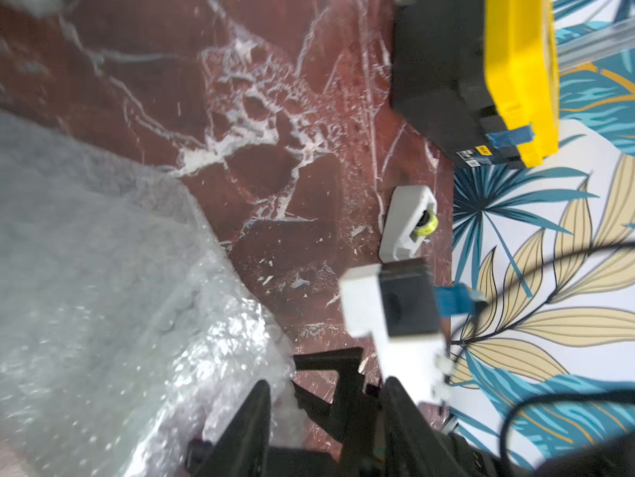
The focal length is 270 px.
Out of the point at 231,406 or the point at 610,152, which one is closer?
the point at 231,406

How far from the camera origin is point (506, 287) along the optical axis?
1.868 ft

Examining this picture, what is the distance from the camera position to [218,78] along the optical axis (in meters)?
0.21

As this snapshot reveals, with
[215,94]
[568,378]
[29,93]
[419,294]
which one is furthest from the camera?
[568,378]

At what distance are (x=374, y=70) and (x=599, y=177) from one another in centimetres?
46.6

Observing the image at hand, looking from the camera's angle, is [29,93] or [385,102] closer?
[29,93]

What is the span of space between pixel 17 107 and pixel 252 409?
185 mm

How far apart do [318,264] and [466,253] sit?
0.49 meters

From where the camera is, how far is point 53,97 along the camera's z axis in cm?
15.0

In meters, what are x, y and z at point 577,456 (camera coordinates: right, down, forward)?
(0.102, 0.079, 0.101)

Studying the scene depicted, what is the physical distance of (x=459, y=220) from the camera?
0.64 meters

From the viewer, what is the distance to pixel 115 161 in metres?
0.17

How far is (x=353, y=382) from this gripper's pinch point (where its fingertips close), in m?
0.11

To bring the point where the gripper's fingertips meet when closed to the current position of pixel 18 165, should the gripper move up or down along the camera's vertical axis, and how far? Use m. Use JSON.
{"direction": "up", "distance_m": 0.085}

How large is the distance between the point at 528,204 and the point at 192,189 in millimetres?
642

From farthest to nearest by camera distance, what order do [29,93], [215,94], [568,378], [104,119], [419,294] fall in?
1. [568,378]
2. [215,94]
3. [104,119]
4. [29,93]
5. [419,294]

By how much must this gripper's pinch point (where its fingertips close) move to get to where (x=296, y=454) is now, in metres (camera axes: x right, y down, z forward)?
(-0.012, 0.040, 0.024)

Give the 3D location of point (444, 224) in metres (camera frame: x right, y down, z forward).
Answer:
(0.274, -0.028, 0.565)

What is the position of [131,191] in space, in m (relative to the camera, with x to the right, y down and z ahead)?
(-0.120, -0.028, 0.175)

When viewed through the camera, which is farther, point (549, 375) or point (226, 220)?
point (549, 375)

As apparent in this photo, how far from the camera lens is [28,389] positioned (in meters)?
0.13

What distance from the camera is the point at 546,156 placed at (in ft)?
1.63

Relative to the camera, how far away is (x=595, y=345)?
46.6 cm

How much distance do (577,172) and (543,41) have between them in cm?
34.4

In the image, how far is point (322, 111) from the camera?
11.75 inches

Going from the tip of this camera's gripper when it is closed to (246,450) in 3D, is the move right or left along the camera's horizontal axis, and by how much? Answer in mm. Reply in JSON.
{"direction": "left", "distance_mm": 21}

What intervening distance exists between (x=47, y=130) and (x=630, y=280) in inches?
29.70
